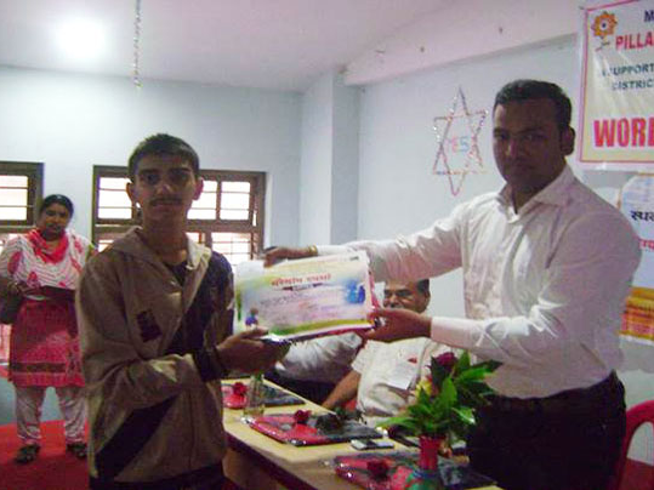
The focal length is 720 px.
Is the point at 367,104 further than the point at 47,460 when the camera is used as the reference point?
Yes

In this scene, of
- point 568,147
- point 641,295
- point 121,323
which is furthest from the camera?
point 641,295

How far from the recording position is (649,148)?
2.91m

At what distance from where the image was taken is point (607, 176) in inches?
124

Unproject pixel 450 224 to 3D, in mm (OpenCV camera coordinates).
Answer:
(404, -65, 2354)

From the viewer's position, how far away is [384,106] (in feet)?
16.1

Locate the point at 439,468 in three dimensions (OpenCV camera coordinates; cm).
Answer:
(32, 63, 204)

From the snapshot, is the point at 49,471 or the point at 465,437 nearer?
the point at 465,437

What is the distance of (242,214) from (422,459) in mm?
4219

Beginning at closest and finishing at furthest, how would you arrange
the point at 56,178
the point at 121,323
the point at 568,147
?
the point at 121,323 → the point at 568,147 → the point at 56,178

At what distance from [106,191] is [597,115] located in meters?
3.54

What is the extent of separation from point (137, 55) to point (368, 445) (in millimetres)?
3401

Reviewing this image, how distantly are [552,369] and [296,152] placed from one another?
158 inches

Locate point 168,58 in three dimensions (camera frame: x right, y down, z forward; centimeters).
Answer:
(-108, -127, 488)

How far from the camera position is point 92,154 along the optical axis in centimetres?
506

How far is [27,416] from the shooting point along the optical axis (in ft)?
14.0

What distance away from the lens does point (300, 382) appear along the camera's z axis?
153 inches

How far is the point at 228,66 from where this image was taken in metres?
5.09

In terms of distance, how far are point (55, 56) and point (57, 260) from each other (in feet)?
4.48

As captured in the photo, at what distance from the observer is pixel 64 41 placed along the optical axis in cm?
445

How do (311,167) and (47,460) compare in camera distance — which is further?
(311,167)

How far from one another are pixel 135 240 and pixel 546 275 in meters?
1.11

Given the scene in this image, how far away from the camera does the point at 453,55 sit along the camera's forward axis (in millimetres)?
4081
